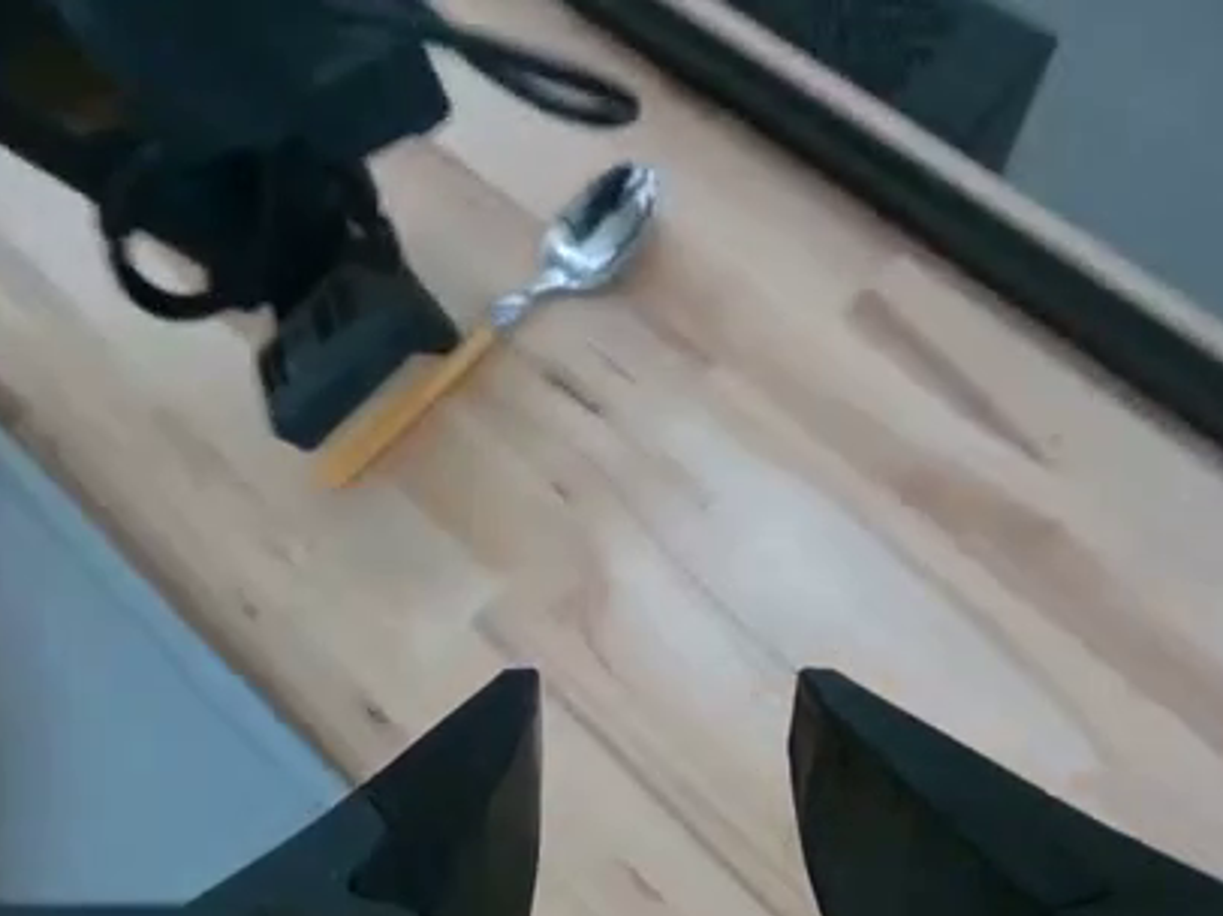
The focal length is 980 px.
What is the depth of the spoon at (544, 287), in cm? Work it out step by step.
True size: about 19.8 cm
Opposite edges: (348, 484), (657, 175)
Apparent size = sqrt((657 - 348)^2 + (484 - 175)^2) = 437 px
Distance from the camera = focal length * true size / apparent size = 980 * 19.8 / 437 = 44.4 cm
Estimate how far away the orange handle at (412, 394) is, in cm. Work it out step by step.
True size: about 10.0 cm
Opposite edges: (322, 479), (488, 325)
Apparent size = sqrt((488 - 322)^2 + (479 - 325)^2) = 226 px
Distance from the camera = focal length * true size / apparent size = 980 * 10.0 / 226 = 43.4 cm
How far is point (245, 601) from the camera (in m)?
0.420
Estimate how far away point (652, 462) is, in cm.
41.1
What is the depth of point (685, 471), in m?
0.407
